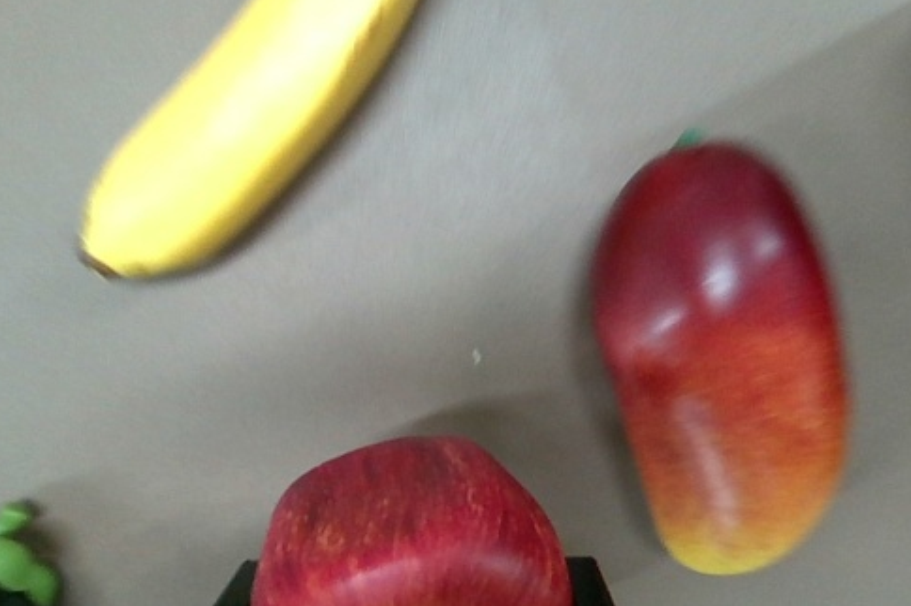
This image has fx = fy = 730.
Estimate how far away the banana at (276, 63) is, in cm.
18.1
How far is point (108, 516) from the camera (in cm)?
23.5
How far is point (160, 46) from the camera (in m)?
0.216
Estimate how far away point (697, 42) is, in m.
0.220
